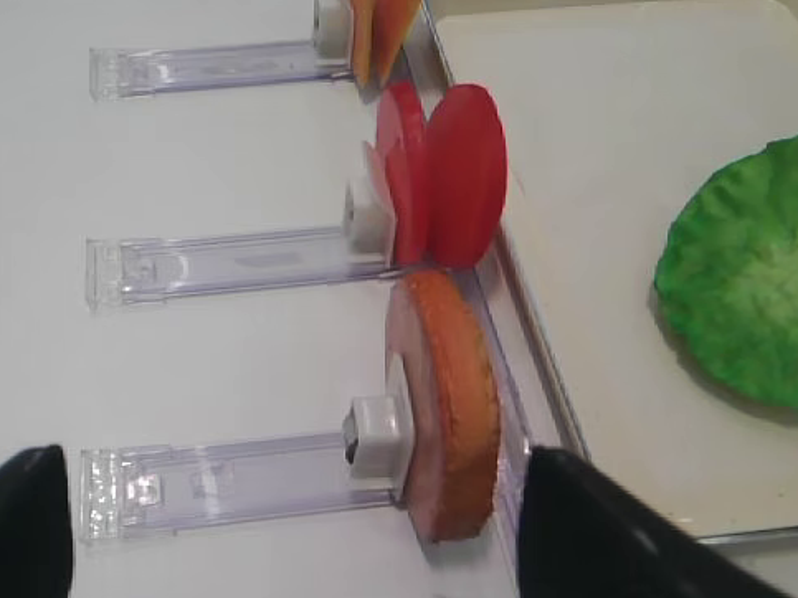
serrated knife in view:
No
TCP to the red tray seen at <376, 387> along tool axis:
Not visible
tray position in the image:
<617, 146>
